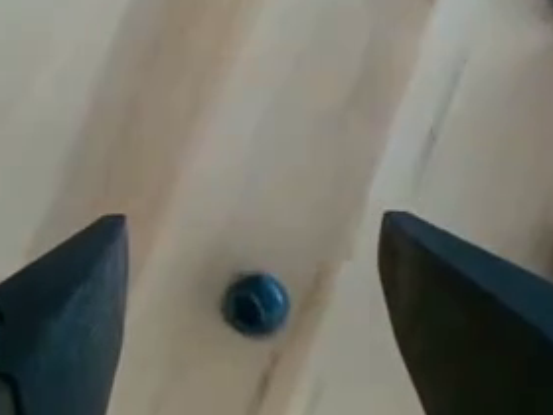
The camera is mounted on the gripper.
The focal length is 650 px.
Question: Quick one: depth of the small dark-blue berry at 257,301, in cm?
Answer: 15.0 cm

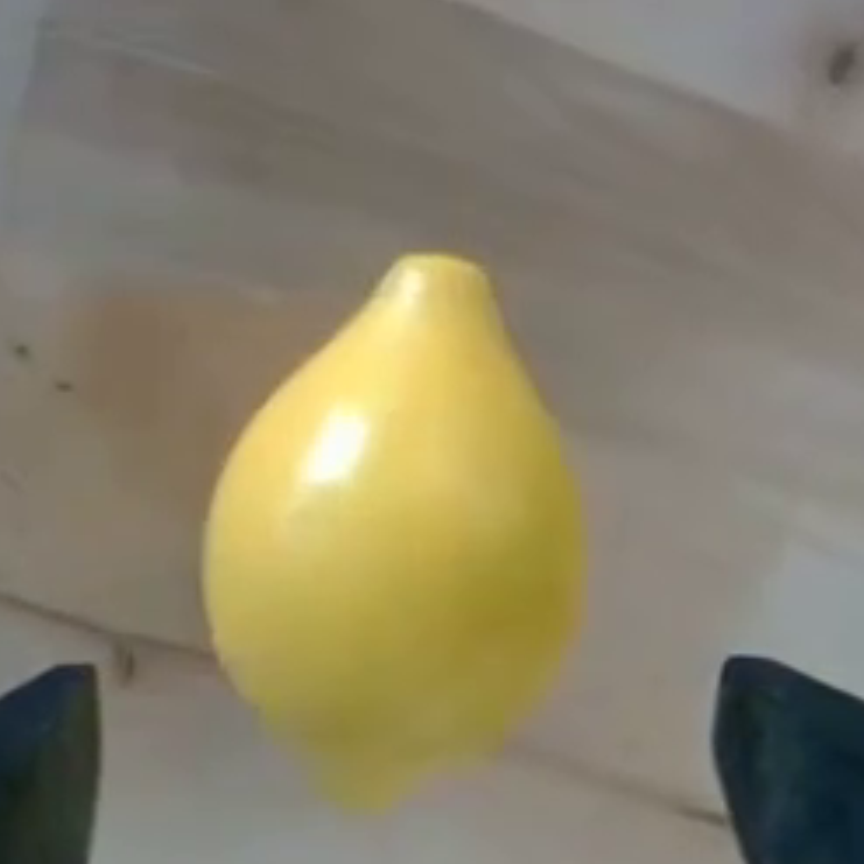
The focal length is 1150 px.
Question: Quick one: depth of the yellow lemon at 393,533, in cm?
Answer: 11.6 cm

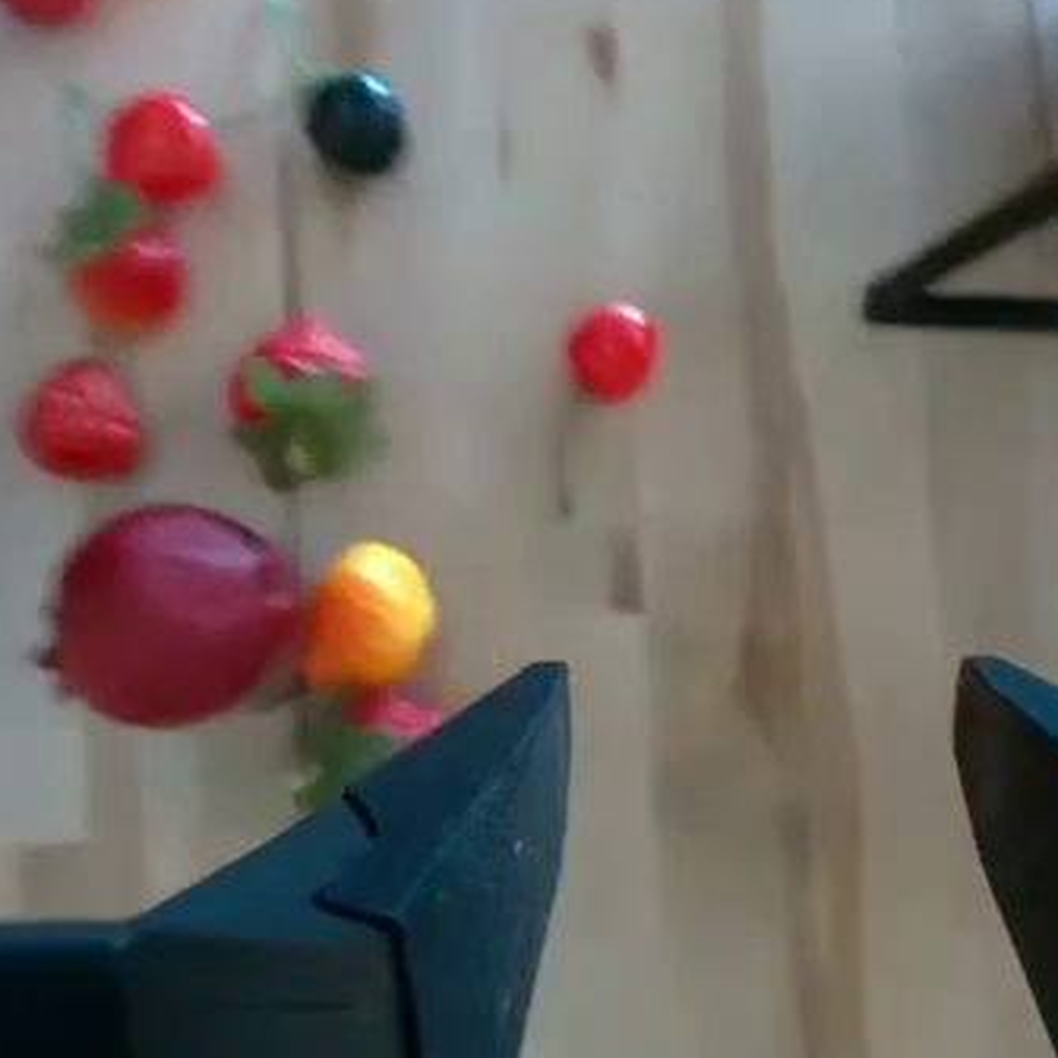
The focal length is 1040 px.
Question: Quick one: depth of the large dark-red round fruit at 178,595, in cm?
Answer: 20.2 cm

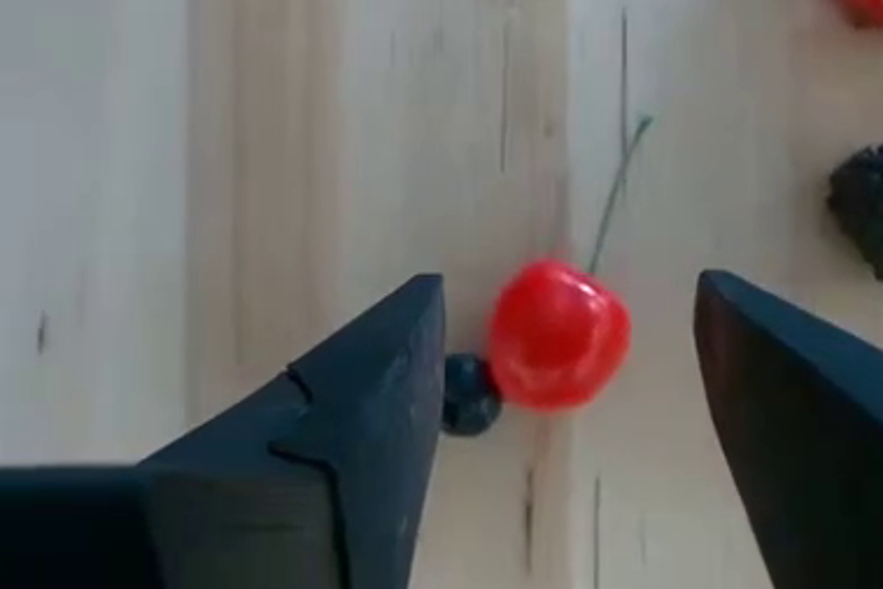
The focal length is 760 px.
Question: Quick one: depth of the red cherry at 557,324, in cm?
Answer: 12.7 cm

